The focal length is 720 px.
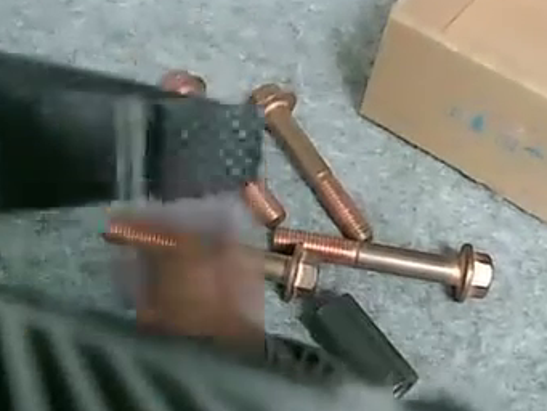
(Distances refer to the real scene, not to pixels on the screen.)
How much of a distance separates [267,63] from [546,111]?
12.2cm

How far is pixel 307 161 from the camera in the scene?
0.274 meters

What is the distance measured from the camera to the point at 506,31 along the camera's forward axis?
1.156 feet

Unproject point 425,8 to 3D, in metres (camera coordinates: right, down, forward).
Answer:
(0.063, -0.081, 0.300)

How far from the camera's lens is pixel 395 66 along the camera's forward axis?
27.5 centimetres

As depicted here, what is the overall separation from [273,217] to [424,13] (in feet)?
0.367

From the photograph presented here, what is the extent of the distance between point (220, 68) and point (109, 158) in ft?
0.713

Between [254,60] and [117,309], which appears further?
[254,60]

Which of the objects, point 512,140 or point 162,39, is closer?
point 512,140

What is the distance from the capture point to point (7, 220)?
0.250 meters

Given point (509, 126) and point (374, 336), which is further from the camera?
point (509, 126)

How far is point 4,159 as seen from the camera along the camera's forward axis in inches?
3.72

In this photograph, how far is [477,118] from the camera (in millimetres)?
268

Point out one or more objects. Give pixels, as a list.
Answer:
- blurred bolt [193,280]

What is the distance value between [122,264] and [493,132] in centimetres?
14.2

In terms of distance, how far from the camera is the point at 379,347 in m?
0.222

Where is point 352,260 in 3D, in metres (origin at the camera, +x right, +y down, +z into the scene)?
(0.027, 0.019, 0.251)

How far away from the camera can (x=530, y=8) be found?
366 mm
